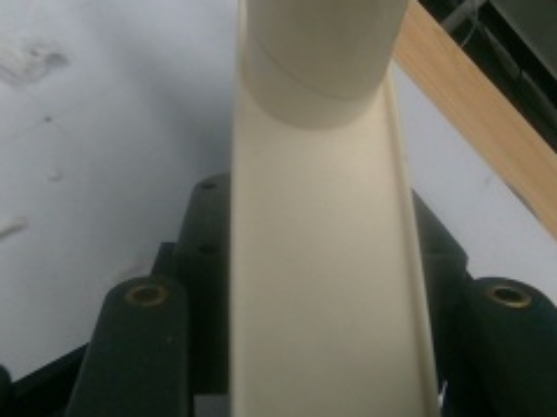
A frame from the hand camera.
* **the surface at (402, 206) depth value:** 8.5 cm
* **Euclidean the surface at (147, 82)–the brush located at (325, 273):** 11.1 cm
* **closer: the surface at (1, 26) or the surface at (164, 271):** the surface at (164, 271)
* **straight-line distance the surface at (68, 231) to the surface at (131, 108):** 4.6 cm
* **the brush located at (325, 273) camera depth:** 7.8 cm
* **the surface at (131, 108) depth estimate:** 15.6 cm
